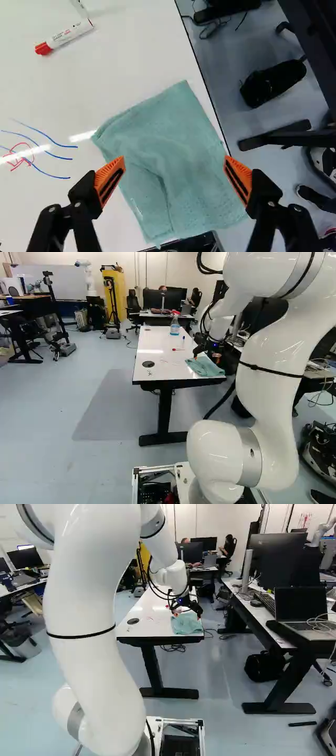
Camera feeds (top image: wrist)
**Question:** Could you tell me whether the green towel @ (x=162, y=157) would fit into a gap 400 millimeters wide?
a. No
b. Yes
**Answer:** b. Yes

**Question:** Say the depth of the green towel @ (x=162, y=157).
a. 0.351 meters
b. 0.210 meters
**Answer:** b. 0.210 meters

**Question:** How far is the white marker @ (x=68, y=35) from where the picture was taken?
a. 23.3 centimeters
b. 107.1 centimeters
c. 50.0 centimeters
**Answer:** a. 23.3 centimeters

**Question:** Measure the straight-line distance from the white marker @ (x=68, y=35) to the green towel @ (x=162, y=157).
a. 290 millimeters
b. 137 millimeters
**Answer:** a. 290 millimeters

